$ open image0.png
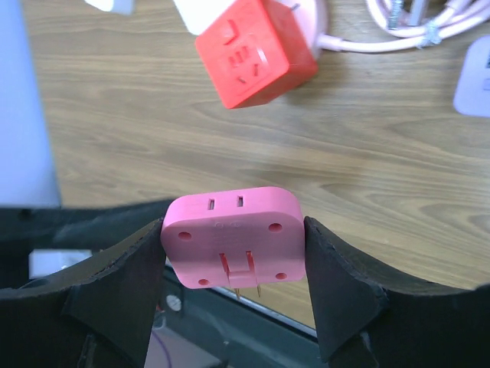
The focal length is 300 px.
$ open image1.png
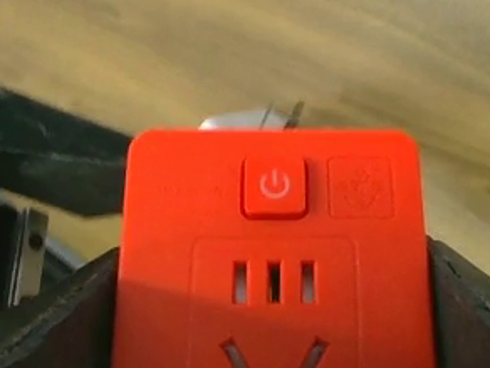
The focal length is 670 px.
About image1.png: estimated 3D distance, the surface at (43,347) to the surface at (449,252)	3 inches
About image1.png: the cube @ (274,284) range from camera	5 inches
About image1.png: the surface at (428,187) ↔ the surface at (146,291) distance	8 inches
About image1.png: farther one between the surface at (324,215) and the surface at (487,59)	the surface at (487,59)
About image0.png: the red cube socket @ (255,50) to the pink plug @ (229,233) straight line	5 inches
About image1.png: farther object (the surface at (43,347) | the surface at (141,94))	the surface at (141,94)
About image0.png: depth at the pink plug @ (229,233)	5 inches
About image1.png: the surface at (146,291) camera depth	5 inches
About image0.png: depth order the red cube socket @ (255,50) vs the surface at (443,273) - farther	the surface at (443,273)
